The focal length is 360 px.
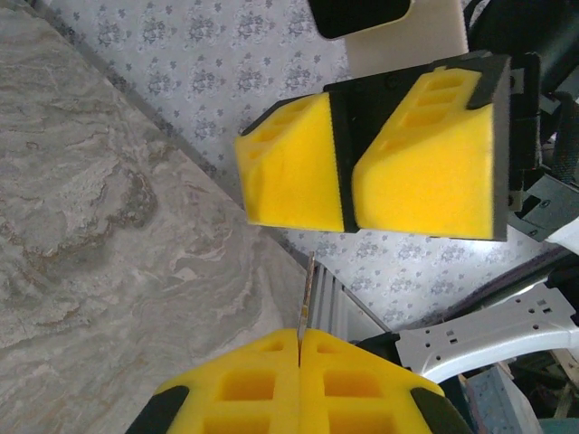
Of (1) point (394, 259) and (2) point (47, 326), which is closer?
(2) point (47, 326)

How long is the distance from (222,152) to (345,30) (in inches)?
22.94

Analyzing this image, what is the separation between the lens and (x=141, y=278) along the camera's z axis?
1.353ft

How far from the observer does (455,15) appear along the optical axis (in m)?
0.142

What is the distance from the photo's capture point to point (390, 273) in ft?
2.525

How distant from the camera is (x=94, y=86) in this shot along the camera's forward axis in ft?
1.848

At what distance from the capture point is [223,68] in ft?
2.068

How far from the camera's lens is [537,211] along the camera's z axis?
223 mm

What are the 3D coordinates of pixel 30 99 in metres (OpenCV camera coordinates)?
(-0.337, -0.152, 0.449)

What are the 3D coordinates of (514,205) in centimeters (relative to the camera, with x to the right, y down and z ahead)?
(8.9, -0.5, 14.2)

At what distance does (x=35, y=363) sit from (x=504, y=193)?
1.158ft

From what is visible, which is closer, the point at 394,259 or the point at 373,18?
the point at 373,18

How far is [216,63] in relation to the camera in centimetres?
62.9

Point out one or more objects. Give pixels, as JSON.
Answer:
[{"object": "key", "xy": [307, 293]}]

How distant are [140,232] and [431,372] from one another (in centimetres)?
39.3

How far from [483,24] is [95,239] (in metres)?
0.408

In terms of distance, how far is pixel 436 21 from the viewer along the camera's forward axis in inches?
5.70
